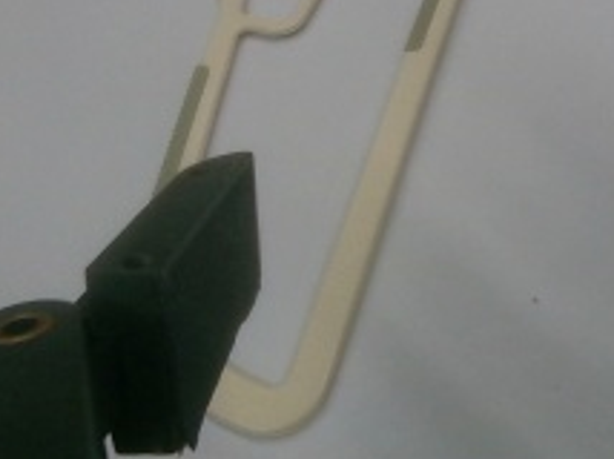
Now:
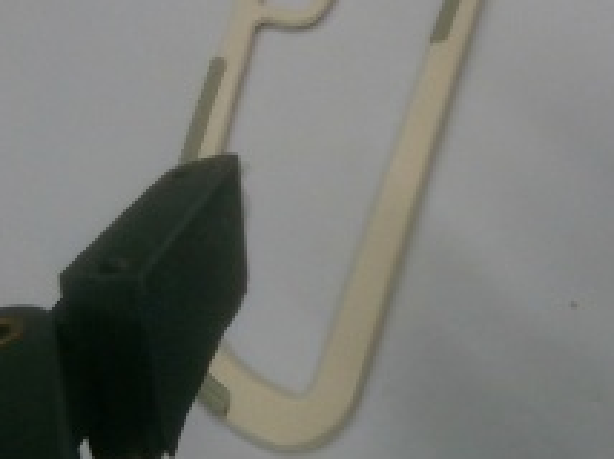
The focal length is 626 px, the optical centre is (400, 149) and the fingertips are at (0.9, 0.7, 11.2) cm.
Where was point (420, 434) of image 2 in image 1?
[390, 422]
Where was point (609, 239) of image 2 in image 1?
[587, 237]
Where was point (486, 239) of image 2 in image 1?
[460, 237]
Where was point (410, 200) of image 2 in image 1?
[383, 201]
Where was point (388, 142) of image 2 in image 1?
[364, 145]
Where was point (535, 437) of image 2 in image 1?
[502, 425]
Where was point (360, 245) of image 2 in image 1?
[335, 244]
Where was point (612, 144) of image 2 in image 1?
[591, 146]
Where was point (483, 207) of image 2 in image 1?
[457, 207]
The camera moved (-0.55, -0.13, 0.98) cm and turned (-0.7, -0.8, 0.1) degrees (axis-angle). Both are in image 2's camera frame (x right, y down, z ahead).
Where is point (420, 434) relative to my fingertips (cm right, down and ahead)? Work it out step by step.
Same point in image 1: (390, 422)
Lens distortion: small
Without the rotation = (390, 422) rotated by (0.7, 0.8, -0.1) degrees = (399, 413)
Shift in x = 399 - 420 = -21 px
Pixels from centre = 399 - 400 = -1 px
Depth = (focal length * move right - pixels from centre * move ahead) / shift = (626 * (-0.55) - (-1) * 0.98) / (-21) = (-344.3 - (-0.98)) / (-21) = -343.32 / (-21) = 16.3 cm
Right of the camera = (x - centre x) * depth / focal length = (420 - 400) * 16.3 / 626 = 0.5 cm
Down from the camera = (y - centre y) * depth / focal length = (434 - 149) * 16.3 / 626 = 7.4 cm
From the fingertips = (right, down, depth) - fingertips = (0.5, 7.4, 16.3) - (0.9, 0.7, 11.2) = (-0.4, 6.7, 5.1) cm
Between the fingers? no
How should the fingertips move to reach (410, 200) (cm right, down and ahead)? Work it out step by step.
Same point in image 1: (383, 201)
Lens distortion: small
Without the rotation = (383, 201) rotated by (0.7, 0.8, -0.1) degrees = (392, 193)
Shift in x = 392 - 410 = -18 px
Pixels from centre = 392 - 400 = -8 px
Depth = (focal length * move right - pixels from centre * move ahead) / shift = (626 * (-0.55) - (-8) * 0.98) / (-18) = (-344.3 - (-7.84)) / (-18) = -336.46 / (-18) = 18.7 cm
Right of the camera = (x - centre x) * depth / focal length = (410 - 400) * 18.7 / 626 = 0.3 cm
Down from the camera = (y - centre y) * depth / focal length = (200 - 149) * 18.7 / 626 = 1.5 cm
From the fingertips = (right, down, depth) - fingertips = (0.3, 1.5, 18.7) - (0.9, 0.7, 11.2) = (-0.6, 0.8, 7.5) cm
Between the fingers? no
